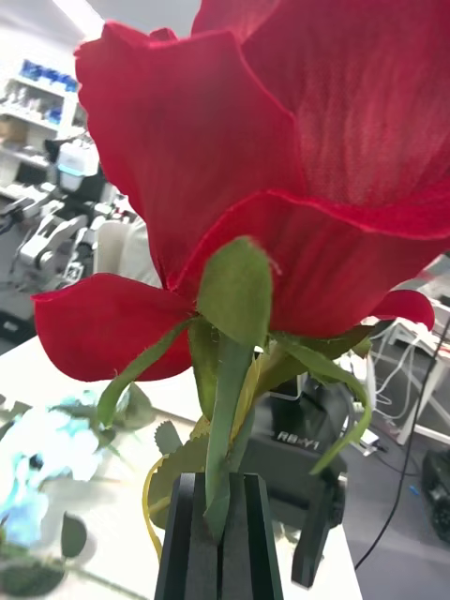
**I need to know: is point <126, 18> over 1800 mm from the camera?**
Yes.

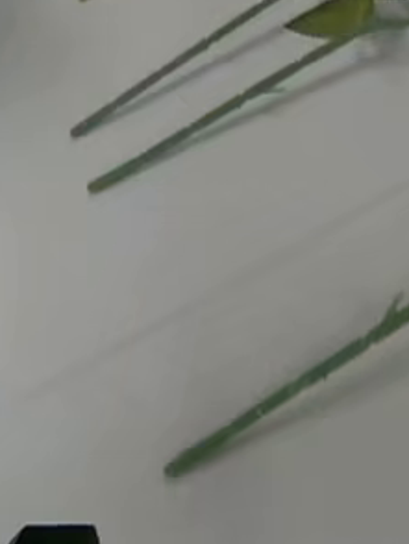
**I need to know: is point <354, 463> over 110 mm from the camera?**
Yes.

